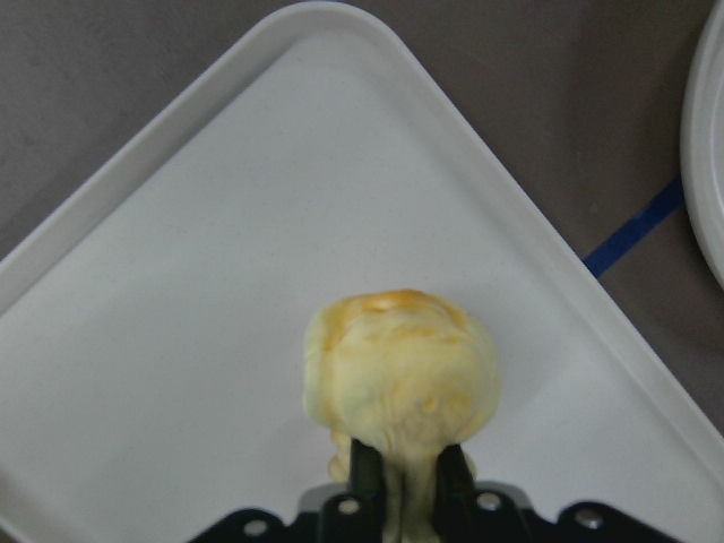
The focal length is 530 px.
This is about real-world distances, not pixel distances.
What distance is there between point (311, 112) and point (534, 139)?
0.278ft

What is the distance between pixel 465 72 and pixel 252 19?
7.8 cm

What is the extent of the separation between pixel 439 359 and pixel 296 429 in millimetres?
80

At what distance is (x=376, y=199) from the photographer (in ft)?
0.636

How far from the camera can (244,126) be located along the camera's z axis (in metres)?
0.185

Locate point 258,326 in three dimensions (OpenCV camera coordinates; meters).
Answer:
(-0.039, 0.020, 0.195)

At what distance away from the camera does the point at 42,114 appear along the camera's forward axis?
178mm

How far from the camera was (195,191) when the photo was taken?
18.6cm

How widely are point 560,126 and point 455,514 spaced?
0.148 meters

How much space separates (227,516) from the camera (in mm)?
107

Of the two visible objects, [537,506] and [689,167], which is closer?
[689,167]

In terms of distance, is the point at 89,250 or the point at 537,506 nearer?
the point at 89,250

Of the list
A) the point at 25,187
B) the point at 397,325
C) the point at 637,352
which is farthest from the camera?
the point at 637,352

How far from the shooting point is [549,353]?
0.209 meters

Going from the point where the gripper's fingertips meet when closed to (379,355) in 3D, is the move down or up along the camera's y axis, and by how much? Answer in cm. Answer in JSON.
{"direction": "up", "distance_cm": 3.4}

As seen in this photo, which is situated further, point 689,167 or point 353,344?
point 689,167

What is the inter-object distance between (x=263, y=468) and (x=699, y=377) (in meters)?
0.184

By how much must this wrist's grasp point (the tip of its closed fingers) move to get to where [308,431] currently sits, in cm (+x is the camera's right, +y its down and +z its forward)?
(-3.3, 0.4, 4.2)

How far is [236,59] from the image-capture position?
0.580 ft

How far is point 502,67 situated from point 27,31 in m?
0.165

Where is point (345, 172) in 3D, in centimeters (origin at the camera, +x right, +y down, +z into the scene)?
(-0.7, -3.6, 19.1)

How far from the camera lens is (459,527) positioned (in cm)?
11.2

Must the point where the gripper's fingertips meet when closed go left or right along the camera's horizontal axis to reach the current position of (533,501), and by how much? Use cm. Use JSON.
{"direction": "right", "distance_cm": 5.8}

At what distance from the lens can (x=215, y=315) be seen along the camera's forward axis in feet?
0.631

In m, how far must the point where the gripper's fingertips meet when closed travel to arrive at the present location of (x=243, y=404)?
0.069

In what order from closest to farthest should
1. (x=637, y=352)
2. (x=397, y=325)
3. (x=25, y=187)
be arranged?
1. (x=397, y=325)
2. (x=25, y=187)
3. (x=637, y=352)

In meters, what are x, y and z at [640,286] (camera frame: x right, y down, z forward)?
(0.112, 0.006, 0.213)
